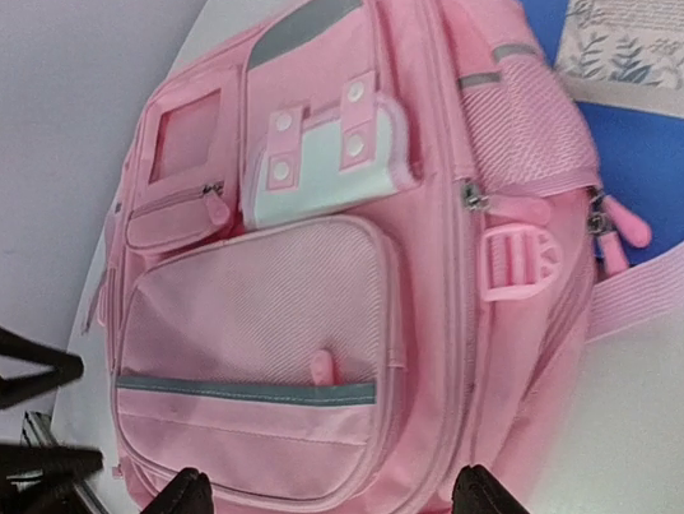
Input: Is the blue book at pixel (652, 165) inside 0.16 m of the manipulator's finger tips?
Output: no
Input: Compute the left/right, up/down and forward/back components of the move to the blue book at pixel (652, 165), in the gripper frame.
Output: 0.170 m right, 0.052 m up, 0.135 m forward
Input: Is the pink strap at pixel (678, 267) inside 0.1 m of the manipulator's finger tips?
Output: no
